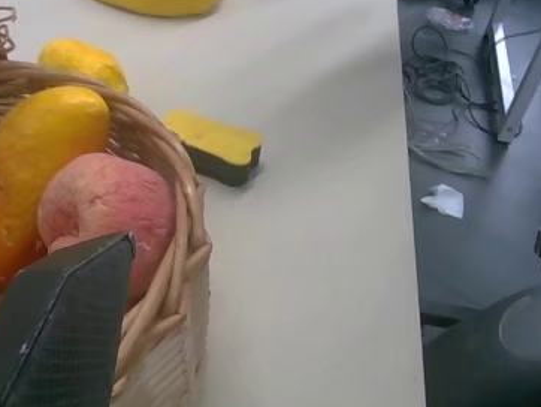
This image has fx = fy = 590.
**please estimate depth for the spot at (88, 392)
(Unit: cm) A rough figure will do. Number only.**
8

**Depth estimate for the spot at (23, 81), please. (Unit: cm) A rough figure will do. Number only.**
28

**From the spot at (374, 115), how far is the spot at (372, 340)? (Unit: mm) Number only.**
205

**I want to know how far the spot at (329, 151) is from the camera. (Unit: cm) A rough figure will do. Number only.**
42

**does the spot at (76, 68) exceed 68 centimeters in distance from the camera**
No.

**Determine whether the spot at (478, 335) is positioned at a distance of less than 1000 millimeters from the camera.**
Yes.

